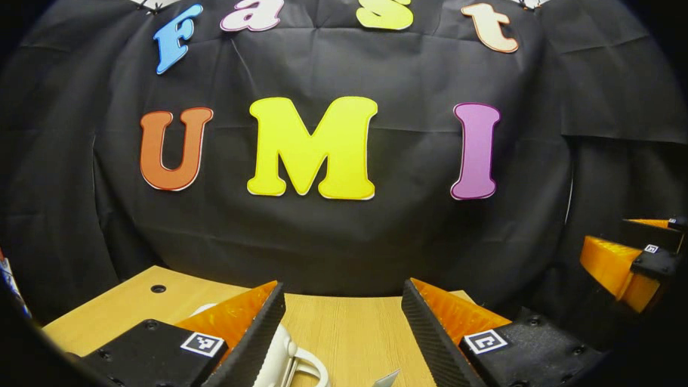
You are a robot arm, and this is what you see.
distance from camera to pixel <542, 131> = 56 cm
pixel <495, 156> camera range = 58 cm
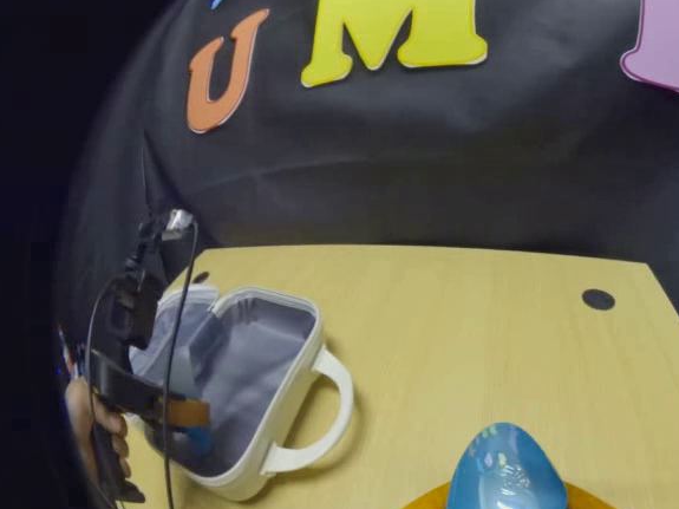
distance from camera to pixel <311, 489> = 30 cm
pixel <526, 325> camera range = 43 cm
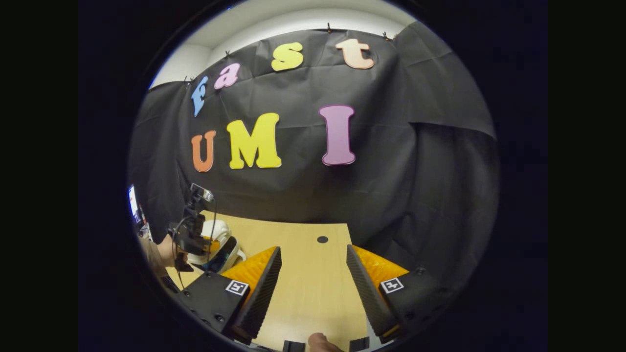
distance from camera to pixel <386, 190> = 76 cm
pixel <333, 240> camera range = 69 cm
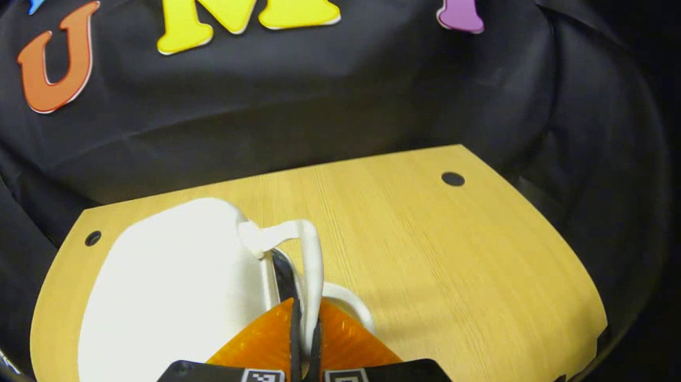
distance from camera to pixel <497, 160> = 66 cm
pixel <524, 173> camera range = 69 cm
